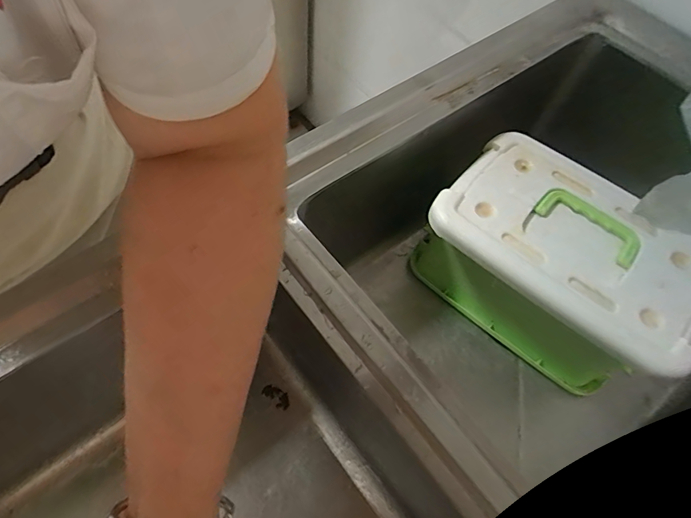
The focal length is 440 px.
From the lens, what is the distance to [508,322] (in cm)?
55.1

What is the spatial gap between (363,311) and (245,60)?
22.0 centimetres

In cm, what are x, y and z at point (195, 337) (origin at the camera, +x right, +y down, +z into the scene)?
(-7.6, 4.0, 21.7)

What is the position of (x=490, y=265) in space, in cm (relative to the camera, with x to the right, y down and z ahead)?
(14.9, 0.6, 46.2)

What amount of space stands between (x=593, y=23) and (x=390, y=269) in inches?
15.20

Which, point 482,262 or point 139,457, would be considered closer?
point 139,457

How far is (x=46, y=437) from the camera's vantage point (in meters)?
0.463

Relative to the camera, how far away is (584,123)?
22.67 inches

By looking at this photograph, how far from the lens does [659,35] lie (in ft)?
1.614

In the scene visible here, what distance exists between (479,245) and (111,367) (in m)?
0.452

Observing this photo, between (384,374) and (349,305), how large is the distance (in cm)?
6.3

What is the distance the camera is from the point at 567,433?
0.533 m

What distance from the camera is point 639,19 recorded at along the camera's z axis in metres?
0.497

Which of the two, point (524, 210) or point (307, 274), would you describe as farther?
point (524, 210)

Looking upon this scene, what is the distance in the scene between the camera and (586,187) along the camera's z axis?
50.5 centimetres

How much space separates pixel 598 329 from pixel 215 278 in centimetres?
37.3

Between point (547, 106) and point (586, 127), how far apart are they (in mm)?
55

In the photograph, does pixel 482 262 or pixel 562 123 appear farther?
pixel 562 123

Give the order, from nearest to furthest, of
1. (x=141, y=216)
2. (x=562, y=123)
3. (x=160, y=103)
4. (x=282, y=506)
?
(x=160, y=103) → (x=141, y=216) → (x=282, y=506) → (x=562, y=123)

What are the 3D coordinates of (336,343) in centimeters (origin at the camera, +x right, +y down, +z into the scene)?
(-0.8, 6.8, 34.9)

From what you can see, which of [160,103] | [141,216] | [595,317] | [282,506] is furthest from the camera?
[282,506]

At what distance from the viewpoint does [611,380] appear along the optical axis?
55.8cm

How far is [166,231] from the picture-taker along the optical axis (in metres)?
0.221
